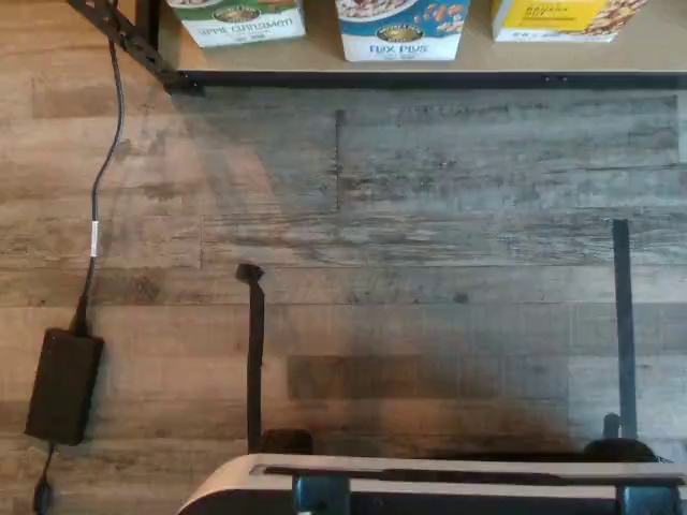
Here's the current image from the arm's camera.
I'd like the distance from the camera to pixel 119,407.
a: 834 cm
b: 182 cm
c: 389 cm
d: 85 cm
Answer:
d: 85 cm
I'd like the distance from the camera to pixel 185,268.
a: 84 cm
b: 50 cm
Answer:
a: 84 cm
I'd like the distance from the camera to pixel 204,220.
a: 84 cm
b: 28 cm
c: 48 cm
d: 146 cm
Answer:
a: 84 cm
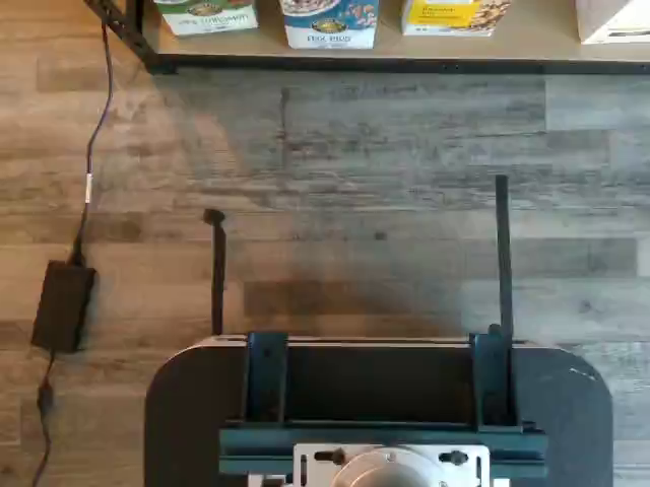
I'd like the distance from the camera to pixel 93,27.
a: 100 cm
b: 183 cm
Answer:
a: 100 cm
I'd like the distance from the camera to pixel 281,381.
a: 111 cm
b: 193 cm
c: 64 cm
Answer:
c: 64 cm
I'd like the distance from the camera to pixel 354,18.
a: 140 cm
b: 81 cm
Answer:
b: 81 cm
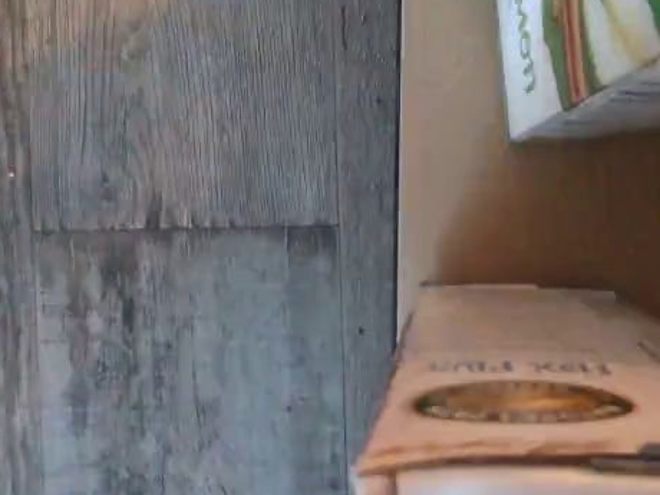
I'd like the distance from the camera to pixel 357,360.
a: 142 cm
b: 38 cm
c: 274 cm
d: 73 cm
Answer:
b: 38 cm
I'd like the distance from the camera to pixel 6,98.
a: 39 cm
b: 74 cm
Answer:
a: 39 cm
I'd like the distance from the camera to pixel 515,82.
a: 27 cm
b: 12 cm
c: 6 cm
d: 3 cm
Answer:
a: 27 cm
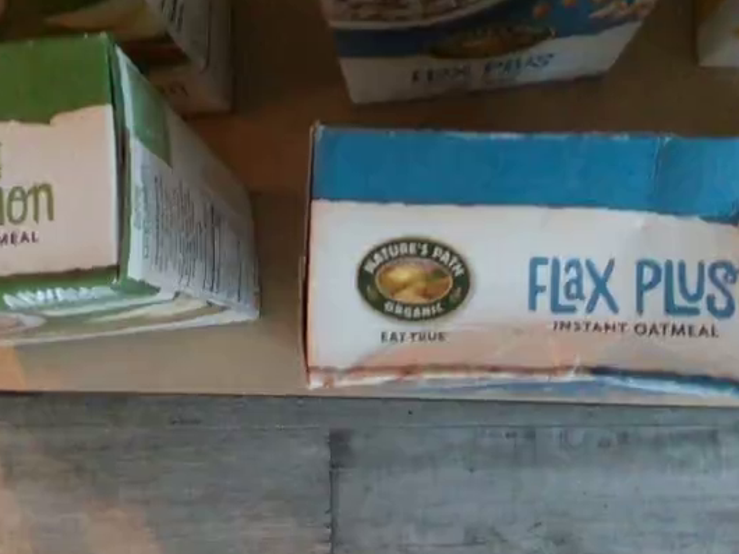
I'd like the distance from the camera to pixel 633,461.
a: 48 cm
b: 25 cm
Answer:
a: 48 cm
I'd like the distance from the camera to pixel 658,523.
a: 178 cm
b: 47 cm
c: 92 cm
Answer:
b: 47 cm
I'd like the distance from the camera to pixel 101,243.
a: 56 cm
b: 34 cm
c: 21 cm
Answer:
c: 21 cm
